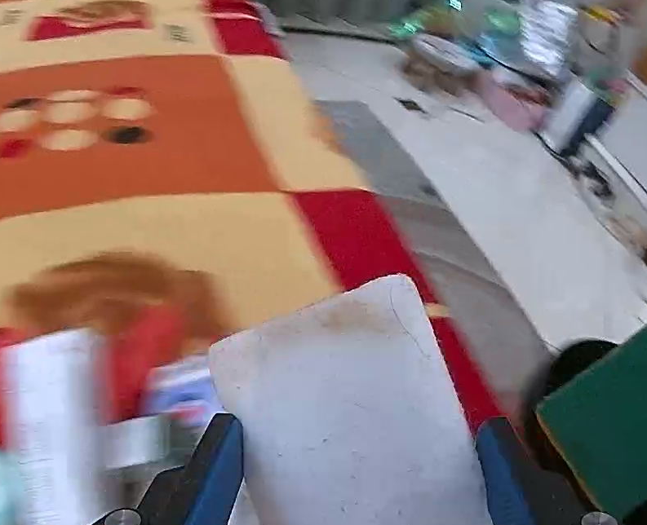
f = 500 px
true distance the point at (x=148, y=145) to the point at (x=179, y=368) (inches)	9.2
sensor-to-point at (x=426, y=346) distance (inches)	4.3
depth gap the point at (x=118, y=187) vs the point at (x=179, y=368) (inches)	4.5
